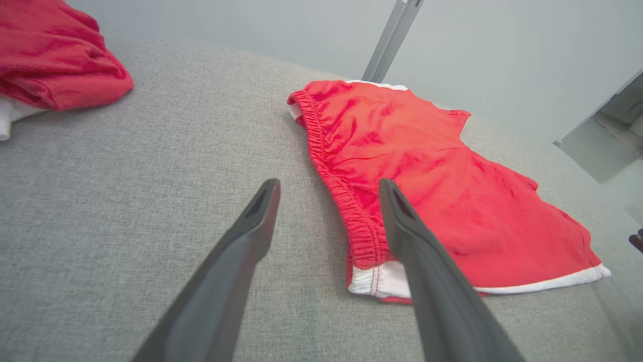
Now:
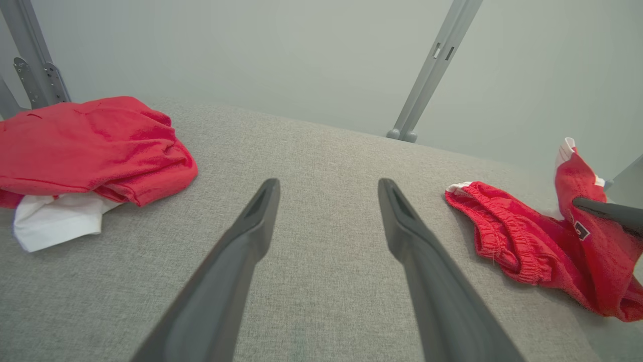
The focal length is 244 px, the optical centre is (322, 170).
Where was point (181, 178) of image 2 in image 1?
[111, 86]
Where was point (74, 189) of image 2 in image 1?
out of view
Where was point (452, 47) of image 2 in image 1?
out of view
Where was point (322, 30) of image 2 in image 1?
out of view
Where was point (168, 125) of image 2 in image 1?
[95, 31]
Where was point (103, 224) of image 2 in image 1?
[14, 131]
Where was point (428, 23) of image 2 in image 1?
out of view
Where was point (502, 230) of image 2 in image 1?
moved
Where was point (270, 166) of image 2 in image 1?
[221, 87]
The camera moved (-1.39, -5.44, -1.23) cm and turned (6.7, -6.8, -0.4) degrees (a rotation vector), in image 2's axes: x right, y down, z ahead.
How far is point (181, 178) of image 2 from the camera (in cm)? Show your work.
Match in image 1: (111, 86)
Lens distortion: too large to triangulate
Depth ≈ 23.7 cm
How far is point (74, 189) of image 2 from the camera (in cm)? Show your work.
Match in image 1: out of view, so can't triangulate
Depth ≈ 16.2 cm
